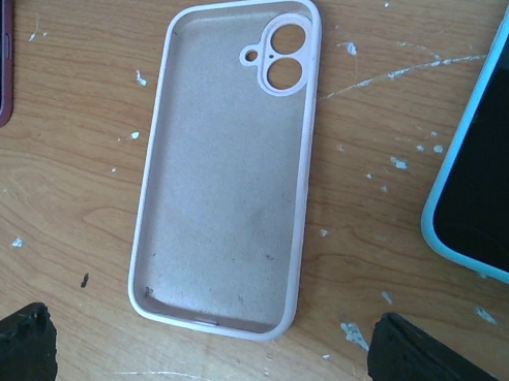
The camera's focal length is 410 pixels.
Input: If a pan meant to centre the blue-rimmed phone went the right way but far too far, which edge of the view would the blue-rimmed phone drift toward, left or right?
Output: left
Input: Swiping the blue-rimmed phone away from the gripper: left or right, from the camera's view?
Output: right
